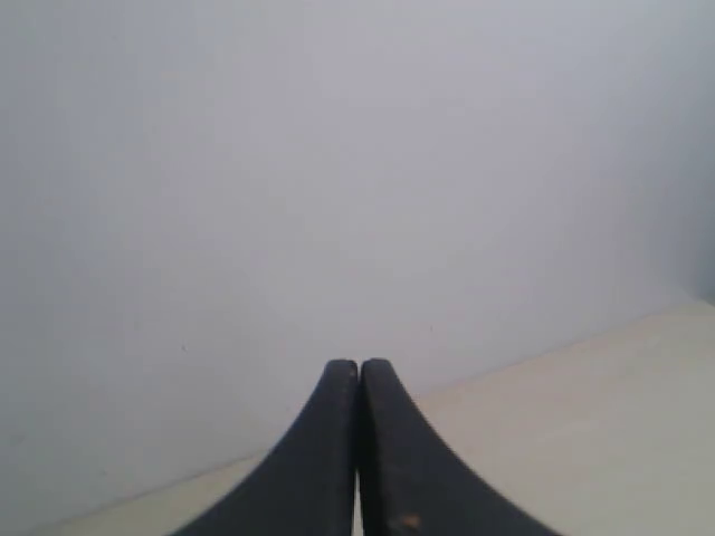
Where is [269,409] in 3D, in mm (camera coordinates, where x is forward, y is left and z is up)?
(708, 111, -210)

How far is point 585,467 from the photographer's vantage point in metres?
0.491

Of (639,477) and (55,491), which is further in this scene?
(55,491)

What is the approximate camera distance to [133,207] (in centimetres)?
60.8

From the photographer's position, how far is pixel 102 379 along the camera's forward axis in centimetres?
67.9

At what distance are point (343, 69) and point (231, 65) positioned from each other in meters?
0.113

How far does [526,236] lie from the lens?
652 millimetres

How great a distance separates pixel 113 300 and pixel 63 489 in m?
0.288

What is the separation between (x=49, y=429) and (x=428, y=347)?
0.486m

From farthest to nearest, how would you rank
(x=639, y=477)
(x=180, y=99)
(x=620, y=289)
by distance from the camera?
1. (x=620, y=289)
2. (x=180, y=99)
3. (x=639, y=477)

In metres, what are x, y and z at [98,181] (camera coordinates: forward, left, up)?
(0.592, 0.275, 0.068)

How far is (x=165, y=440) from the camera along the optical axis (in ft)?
2.336

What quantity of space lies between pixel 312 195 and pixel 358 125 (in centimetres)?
9.3

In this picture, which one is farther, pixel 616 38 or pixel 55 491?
pixel 55 491

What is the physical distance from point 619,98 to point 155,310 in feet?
1.884

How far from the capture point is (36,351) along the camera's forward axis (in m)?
0.661

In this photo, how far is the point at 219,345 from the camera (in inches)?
26.58

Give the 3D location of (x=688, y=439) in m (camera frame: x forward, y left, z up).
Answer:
(0.480, -0.288, -0.168)

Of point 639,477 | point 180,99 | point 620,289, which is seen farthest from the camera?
point 620,289

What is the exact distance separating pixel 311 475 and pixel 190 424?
0.695 m

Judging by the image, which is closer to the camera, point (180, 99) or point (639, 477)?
point (639, 477)

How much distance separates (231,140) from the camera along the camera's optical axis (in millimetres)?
585

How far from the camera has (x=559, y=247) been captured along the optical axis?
0.659m
